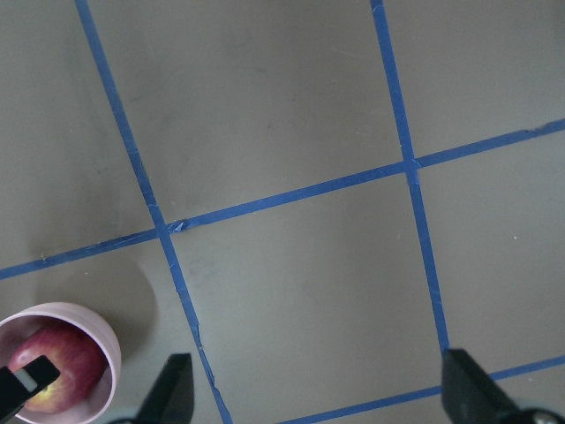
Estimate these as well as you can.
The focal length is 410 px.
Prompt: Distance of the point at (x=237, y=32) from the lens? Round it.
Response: Depth: 0.34 metres.

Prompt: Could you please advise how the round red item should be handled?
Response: Please grip it gently around its sides and lift it slowly, so that it isn't bruised or dropped.

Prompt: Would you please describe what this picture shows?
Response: The picture shows a grey surface marked with a grid of blue lines, with a pale pink bowl holding a round red item at the lower left and dark gripper parts along the bottom edge.

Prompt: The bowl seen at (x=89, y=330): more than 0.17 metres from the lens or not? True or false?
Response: True.

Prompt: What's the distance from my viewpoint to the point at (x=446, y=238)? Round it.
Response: 0.38 metres or so.

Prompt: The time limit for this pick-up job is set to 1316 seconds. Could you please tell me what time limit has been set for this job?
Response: The time limit for this job is 1316 seconds.

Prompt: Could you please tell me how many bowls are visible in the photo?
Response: One bowl

